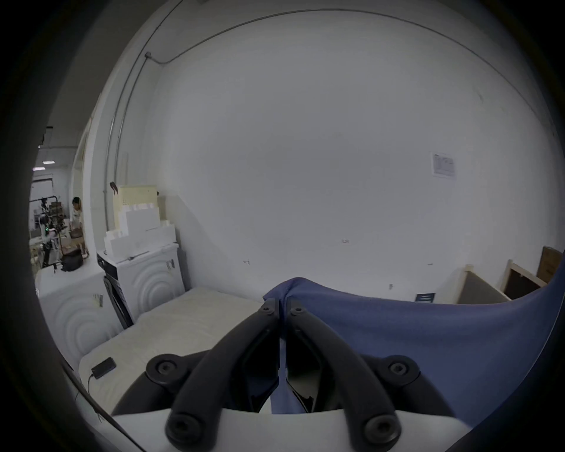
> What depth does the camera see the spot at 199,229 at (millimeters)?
1174 millimeters
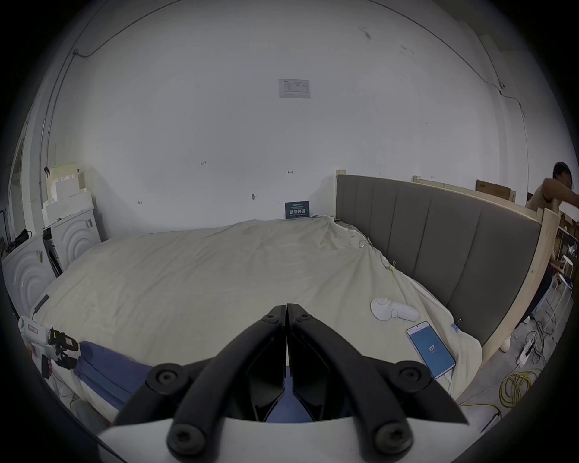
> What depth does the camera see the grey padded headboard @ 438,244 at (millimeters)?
340 millimeters
